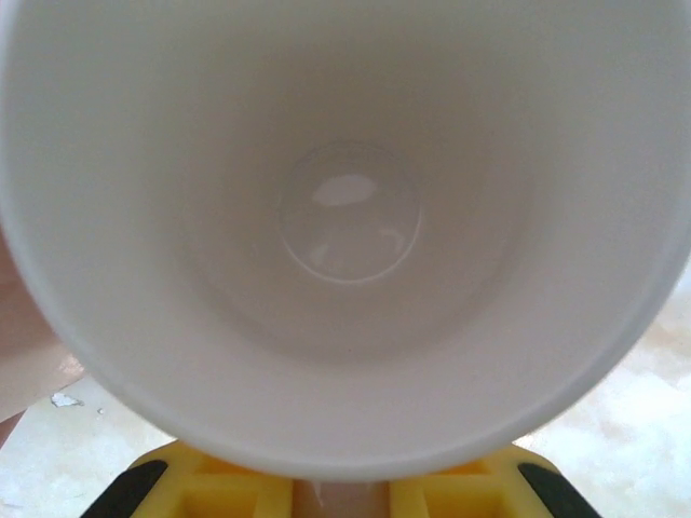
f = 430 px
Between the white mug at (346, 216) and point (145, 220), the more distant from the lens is the white mug at (346, 216).
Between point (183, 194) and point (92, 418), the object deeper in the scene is point (92, 418).
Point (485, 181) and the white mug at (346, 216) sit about 53 millimetres from each other.
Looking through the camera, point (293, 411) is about 53 millimetres away.
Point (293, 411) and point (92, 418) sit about 132 millimetres from each other.
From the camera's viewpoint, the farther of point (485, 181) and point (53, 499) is point (53, 499).
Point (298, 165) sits 133 millimetres from the camera.
